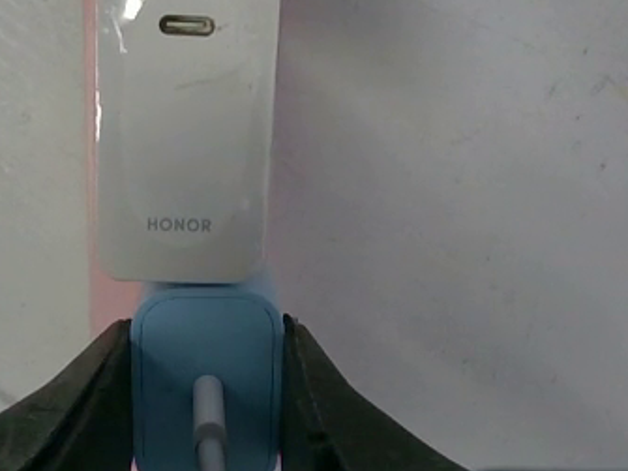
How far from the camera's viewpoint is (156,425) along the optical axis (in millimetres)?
91

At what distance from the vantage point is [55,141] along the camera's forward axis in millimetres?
192

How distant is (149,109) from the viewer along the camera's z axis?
0.376ft

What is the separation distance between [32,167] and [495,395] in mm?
157

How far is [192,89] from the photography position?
115mm

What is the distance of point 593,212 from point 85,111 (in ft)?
0.490

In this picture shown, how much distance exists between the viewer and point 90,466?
7.6 cm

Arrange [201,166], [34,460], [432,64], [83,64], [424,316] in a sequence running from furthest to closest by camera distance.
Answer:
1. [424,316]
2. [432,64]
3. [83,64]
4. [201,166]
5. [34,460]

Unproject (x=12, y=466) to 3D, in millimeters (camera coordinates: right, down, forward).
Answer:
(-31, 23, 71)

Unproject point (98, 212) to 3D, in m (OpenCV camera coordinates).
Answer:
(-0.035, -0.004, 0.118)

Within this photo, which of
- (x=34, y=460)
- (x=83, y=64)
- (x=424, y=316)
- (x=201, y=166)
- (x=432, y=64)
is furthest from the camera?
(x=424, y=316)

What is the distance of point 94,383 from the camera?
104 mm

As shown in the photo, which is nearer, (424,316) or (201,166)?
(201,166)

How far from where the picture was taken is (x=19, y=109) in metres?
0.188

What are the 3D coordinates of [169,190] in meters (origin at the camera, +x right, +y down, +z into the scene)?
(-0.024, -0.007, 0.119)

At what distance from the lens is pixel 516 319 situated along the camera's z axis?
0.233m

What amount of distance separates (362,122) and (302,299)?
5.4 cm

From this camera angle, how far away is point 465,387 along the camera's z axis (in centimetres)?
23.7

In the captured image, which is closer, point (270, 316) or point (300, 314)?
point (270, 316)

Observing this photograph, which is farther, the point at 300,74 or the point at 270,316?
the point at 300,74

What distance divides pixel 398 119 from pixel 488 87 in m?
0.026

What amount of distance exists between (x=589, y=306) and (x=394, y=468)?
17.7cm

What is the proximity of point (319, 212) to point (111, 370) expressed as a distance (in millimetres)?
110
